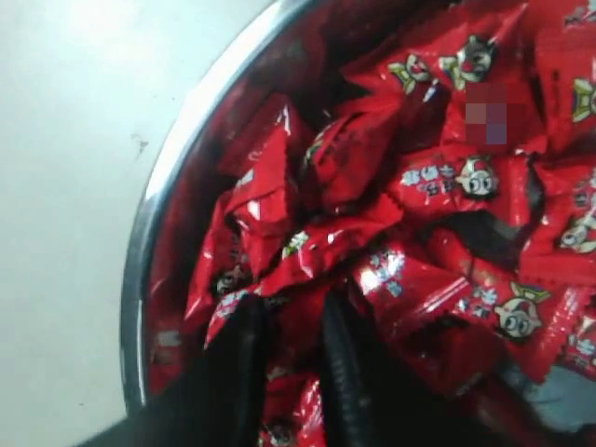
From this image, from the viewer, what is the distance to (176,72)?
0.548 feet

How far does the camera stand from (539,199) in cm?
12.2

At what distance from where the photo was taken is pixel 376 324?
0.13 meters

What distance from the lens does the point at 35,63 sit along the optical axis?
0.19 meters

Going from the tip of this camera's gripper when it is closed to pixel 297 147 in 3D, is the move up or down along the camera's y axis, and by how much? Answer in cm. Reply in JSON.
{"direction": "up", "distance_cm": 4.8}

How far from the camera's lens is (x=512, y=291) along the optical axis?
0.12 meters

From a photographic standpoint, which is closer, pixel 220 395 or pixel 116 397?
pixel 220 395

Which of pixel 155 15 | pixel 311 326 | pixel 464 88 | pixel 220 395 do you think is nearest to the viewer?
pixel 220 395

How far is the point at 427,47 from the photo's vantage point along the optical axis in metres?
0.12

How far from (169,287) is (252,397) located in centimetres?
6.7

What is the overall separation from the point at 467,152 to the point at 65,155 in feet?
0.50

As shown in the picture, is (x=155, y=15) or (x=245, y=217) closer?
(x=245, y=217)

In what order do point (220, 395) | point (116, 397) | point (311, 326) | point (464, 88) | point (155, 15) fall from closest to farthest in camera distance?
point (220, 395), point (464, 88), point (311, 326), point (155, 15), point (116, 397)

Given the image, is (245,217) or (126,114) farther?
(126,114)

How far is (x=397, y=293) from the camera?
0.13 m

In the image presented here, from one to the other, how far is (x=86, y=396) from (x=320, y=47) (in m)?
0.17

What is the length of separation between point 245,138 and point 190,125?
1.6 centimetres

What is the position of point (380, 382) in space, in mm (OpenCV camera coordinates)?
(14, 29, 76)

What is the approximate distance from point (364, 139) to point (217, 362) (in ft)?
0.23

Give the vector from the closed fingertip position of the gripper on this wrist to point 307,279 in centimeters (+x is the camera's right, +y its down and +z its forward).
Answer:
(0.4, -1.0, 1.0)

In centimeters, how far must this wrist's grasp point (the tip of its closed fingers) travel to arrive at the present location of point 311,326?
1.6

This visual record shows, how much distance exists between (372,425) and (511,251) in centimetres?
8.2

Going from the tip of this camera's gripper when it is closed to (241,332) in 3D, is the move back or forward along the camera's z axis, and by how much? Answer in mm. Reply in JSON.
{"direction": "back", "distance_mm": 27}

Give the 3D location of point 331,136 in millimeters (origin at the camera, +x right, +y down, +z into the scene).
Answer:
(9, -19, 126)

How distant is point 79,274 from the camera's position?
7.46 inches

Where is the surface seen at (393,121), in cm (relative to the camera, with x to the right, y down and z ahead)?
(2.7, -2.3, 12.6)

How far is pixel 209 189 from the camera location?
0.14 meters
